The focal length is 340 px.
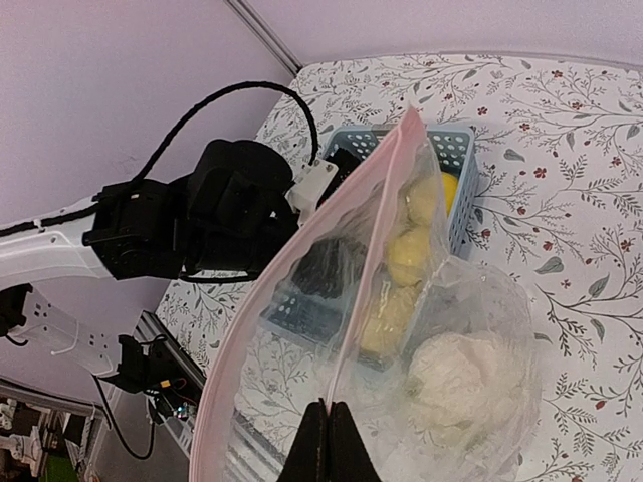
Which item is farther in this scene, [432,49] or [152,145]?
[152,145]

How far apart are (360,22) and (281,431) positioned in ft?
2.419

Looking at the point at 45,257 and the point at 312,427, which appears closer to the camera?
the point at 312,427

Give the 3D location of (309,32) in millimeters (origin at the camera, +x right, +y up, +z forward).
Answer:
(-31, 478, 694)

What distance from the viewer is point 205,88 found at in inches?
27.58

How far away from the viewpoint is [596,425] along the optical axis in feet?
0.733

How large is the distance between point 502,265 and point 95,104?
73.8cm

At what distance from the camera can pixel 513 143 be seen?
0.403 meters

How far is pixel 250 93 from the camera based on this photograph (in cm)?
78.7

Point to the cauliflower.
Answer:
(462, 377)

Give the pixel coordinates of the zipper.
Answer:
(378, 243)

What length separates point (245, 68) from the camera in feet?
2.491

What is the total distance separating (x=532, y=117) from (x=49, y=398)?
3.527 feet

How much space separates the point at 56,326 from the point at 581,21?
86.6 cm

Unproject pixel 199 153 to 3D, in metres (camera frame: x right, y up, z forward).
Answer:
(-0.284, 0.197, 0.733)

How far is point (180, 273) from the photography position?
0.287 meters

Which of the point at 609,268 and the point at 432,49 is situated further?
the point at 432,49

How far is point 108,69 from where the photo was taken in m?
0.531

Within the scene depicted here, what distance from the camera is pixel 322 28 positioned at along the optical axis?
2.184ft
